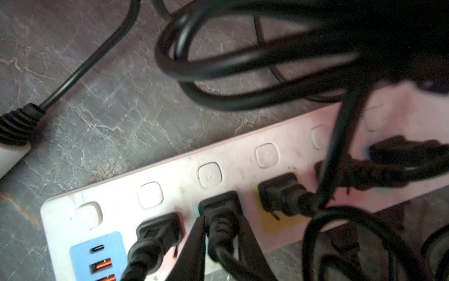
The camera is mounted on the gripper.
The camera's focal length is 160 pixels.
Moving forward 6 centimeters along where it's aimed, does the hand stay short of the white power strip seen at (219, 170)?
=> no
Is 3 centimeters more than the distance from the fingertips to the black plug seen at (220, 207)?
=> yes
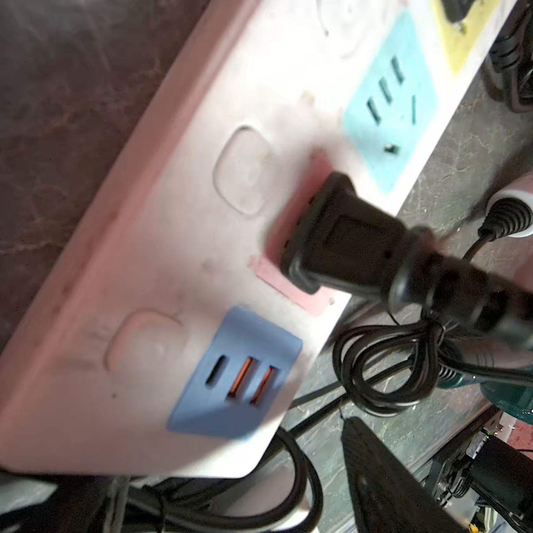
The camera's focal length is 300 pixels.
Is 9 centimeters more than the distance from the fingertips to the pink socket seen at (295, 285)?
=> yes
